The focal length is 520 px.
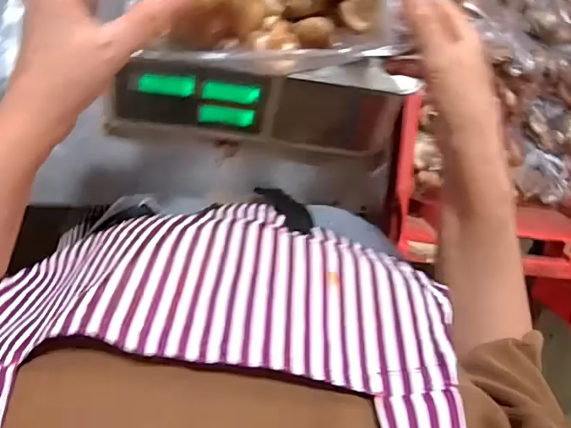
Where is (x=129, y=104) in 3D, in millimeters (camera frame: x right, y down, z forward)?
(-172, -121, 550)

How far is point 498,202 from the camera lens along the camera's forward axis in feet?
1.20

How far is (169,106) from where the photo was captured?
0.55m

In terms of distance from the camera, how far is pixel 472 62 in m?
0.34

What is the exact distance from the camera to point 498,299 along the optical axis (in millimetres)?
381

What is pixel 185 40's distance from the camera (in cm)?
40.7

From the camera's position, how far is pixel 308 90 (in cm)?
52.9

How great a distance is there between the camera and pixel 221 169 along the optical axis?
2.051 feet

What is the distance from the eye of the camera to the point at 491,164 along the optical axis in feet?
1.18

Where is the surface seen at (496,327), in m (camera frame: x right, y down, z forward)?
(0.169, 0.092, 0.383)

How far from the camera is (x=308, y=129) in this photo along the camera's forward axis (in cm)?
58.1

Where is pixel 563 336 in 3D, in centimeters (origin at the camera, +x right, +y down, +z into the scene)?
(112.1, 49.8, 182.7)
